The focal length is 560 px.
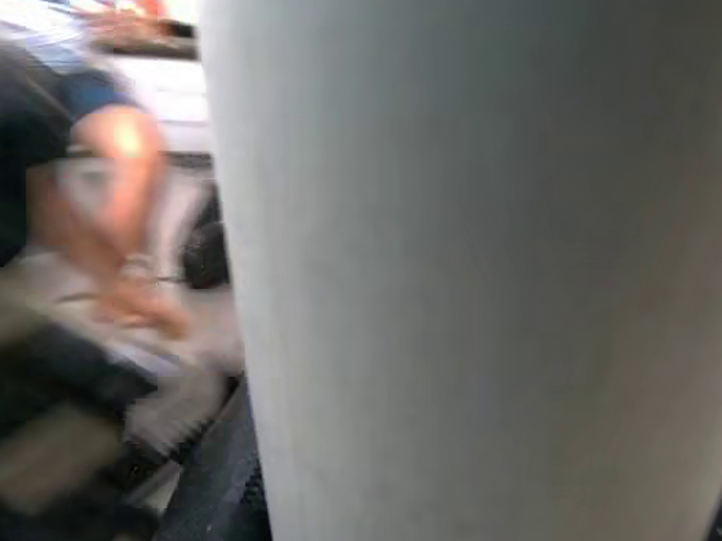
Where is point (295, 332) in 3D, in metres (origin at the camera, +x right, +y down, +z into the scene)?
(-0.006, 0.006, 0.055)

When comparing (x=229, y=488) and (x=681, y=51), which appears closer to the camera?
(x=681, y=51)

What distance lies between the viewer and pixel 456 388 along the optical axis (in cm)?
5.1

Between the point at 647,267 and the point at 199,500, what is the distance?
0.170 ft

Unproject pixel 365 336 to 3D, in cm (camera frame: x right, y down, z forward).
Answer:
(0.0, 0.6, 5.1)

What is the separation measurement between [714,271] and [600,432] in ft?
0.059

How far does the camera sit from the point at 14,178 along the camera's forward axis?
0.109 meters

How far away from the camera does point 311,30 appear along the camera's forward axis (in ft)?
0.143

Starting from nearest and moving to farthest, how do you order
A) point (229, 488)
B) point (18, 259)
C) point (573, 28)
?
1. point (573, 28)
2. point (229, 488)
3. point (18, 259)

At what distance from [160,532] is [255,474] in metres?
0.011

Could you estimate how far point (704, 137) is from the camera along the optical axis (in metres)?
0.041

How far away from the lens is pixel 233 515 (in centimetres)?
6.1

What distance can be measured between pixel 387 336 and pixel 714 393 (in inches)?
1.30

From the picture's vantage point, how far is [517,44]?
0.040m

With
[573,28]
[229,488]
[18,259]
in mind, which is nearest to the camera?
[573,28]

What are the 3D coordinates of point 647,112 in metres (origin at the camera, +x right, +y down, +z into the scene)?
(0.021, -0.012, 0.040)

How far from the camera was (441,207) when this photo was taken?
0.147ft

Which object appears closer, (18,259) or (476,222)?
(476,222)

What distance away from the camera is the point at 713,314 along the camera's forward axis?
1.90 inches

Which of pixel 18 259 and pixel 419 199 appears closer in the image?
pixel 419 199

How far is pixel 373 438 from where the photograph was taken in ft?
0.183

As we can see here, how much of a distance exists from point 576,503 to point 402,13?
0.049 metres
